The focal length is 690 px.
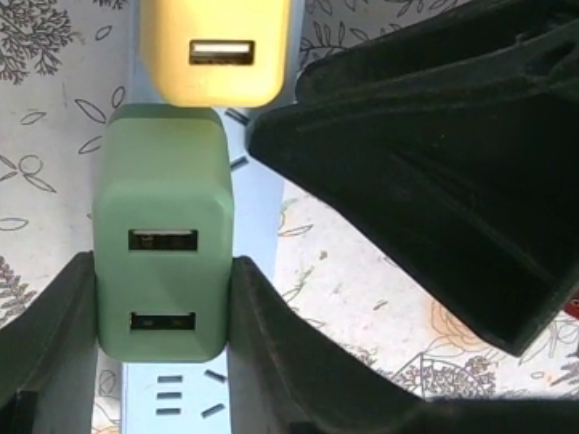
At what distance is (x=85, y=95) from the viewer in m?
0.20

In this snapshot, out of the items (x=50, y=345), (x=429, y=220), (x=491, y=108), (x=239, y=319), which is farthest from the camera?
(x=429, y=220)

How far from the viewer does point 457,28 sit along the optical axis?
173 mm

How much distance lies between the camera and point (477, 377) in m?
0.28

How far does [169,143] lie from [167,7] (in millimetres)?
26

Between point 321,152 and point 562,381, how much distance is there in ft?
0.59

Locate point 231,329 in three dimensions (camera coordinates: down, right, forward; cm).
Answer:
(2.0, -1.1, 12.7)

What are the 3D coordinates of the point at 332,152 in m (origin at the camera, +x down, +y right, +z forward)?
(-0.015, 0.009, 0.166)

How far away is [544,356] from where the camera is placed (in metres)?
0.29

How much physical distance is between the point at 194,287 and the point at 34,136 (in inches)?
3.83

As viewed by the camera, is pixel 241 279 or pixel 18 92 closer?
pixel 241 279

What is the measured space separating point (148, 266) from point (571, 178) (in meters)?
0.08

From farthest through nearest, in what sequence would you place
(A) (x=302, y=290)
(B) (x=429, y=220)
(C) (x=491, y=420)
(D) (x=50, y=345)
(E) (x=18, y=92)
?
(A) (x=302, y=290)
(E) (x=18, y=92)
(B) (x=429, y=220)
(D) (x=50, y=345)
(C) (x=491, y=420)

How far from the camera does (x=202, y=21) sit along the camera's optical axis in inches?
4.89

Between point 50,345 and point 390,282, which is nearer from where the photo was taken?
point 50,345

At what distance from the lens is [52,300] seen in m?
0.11

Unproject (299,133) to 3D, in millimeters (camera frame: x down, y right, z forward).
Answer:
(-20, 2, 167)

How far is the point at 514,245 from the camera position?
148 millimetres

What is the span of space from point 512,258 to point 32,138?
133mm

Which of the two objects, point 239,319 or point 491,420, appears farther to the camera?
point 239,319

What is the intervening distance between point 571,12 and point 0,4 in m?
0.14

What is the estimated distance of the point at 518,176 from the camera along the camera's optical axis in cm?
14.7

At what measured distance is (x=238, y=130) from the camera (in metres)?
0.18
